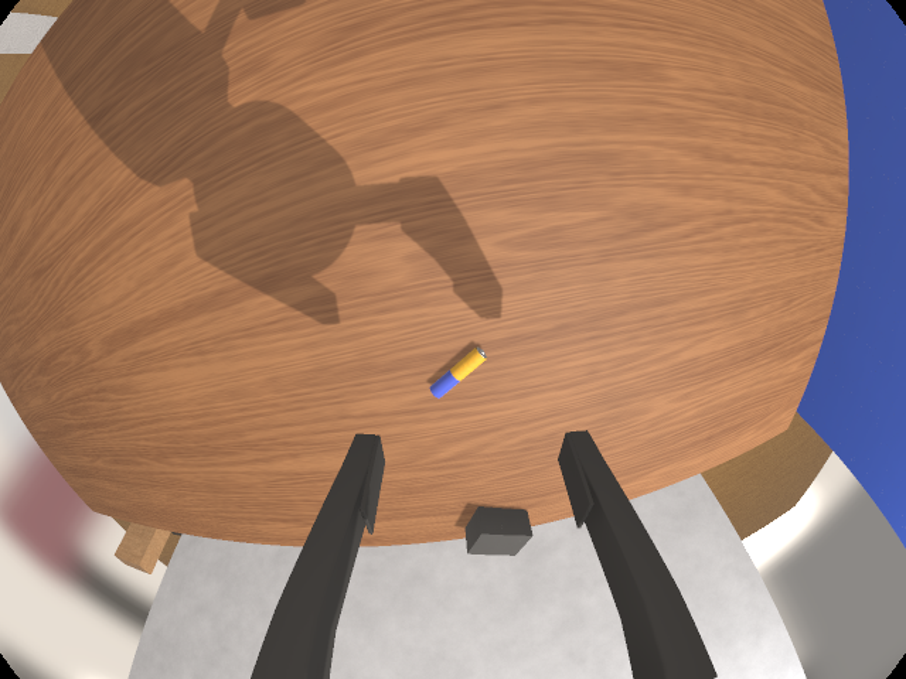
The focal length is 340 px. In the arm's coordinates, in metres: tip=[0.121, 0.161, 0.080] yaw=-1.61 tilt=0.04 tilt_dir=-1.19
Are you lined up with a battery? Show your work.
Battery: at (457, 372)
Spot straight below the gripper: (461, 355)
Error right in the picture ≈ -0.003 m
Error up in the picture ≈ -0.007 m
Picture right, in the arm's axes = (cos(yaw), sin(yaw)) = (cos(-1.61), sin(-1.61)) = (-0.039, -0.999)
Picture up, in the arm's axes = (-sin(yaw), cos(yaw)) = (0.999, -0.039)
Move = error right · picture right + error up · picture up = -0.003 · (-0.039, -0.999) + (-0.007) · (0.999, -0.039) = (-0.007, 0.003) m
Goal = tip + move = (0.121, 0.161) + (-0.007, 0.003) = (0.114, 0.164) m
Length of the move = √((-0.007)² + 0.003²) = 0.008 m
Lined up (within 0.02 m)? 0.008 < 0.02, so yes
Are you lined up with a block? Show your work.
Block: at (497, 531)
Spot straight below the gripper: (461, 355)
Error right in the picture ≈ 0.035 m
Error up in the picture ≈ -0.181 m
Picture right, in the arm's axes = (cos(yaw), sin(yaw)) = (cos(-1.61), sin(-1.61)) = (-0.039, -0.999)
Picture up, in the arm's axes = (-sin(yaw), cos(yaw)) = (0.999, -0.039)
Move = error right · picture right + error up · picture up = 0.035 · (-0.039, -0.999) + (-0.181) · (0.999, -0.039) = (-0.182, -0.028) m
Goal = tip + move = (0.121, 0.161) + (-0.182, -0.028) = (-0.061, 0.133) m
Length of the move = √((-0.182)² + (-0.028)²) = 0.184 m
Lined up (within 0.02 m)? 0.184 ≥ 0.02, so no
